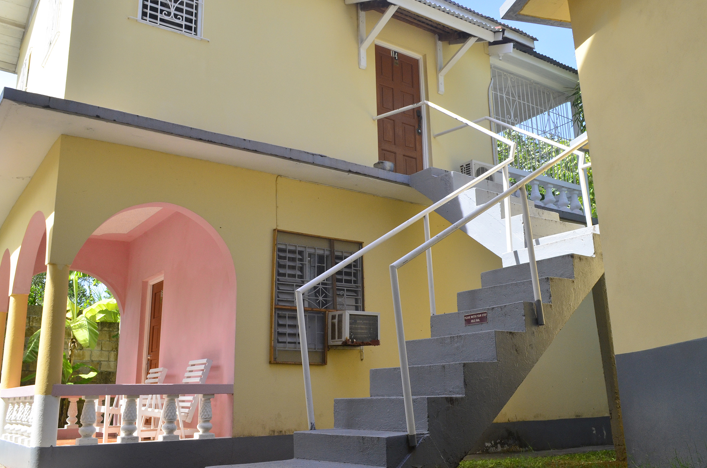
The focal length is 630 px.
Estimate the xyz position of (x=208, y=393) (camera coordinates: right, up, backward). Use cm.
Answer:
(-143, -157, -622)

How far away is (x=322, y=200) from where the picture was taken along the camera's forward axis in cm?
754

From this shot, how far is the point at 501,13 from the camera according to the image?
4489 mm

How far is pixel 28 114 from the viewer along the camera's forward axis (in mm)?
5571

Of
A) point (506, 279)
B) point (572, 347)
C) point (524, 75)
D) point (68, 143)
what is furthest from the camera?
point (524, 75)

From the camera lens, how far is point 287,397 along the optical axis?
673 centimetres

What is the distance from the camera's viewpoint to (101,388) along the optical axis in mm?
5616

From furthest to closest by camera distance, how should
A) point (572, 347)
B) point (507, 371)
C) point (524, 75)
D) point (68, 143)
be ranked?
point (524, 75) → point (572, 347) → point (68, 143) → point (507, 371)

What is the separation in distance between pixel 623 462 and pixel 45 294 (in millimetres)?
5161

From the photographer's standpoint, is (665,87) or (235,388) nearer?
(665,87)

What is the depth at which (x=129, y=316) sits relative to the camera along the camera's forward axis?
981 centimetres

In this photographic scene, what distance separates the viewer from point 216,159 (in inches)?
267

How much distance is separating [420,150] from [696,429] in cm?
631

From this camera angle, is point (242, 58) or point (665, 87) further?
point (242, 58)

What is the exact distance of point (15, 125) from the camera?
5797 millimetres

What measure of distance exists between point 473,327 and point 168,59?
4.53 m

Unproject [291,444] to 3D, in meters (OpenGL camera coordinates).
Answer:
(-0.64, -2.19, -6.58)

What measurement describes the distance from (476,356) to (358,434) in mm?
989

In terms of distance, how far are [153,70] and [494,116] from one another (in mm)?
5415

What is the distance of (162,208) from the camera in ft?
28.1

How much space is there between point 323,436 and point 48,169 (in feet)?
14.0

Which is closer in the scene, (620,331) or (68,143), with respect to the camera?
(620,331)

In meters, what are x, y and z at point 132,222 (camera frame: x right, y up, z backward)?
(-3.19, 0.16, -9.09)
